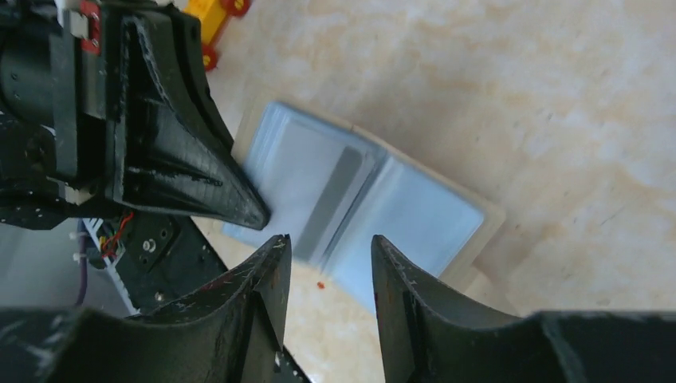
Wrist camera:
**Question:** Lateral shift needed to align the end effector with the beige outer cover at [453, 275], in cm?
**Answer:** 6.9 cm right, more or less.

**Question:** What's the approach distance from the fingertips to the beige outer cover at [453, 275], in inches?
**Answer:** 0.3 in along the approach axis.

